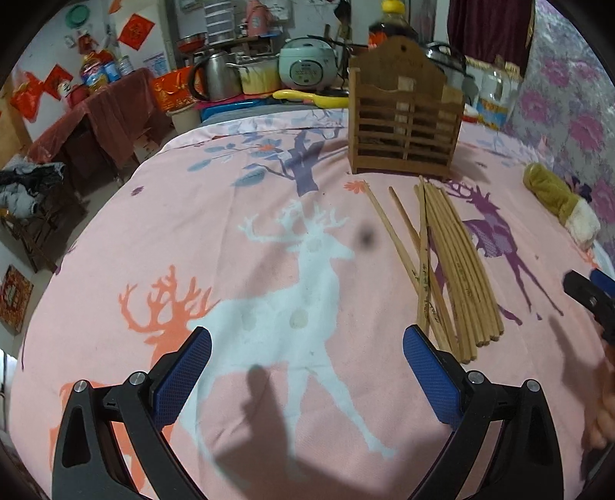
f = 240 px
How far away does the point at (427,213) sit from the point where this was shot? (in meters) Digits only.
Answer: 0.227
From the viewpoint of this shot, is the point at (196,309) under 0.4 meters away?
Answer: Yes
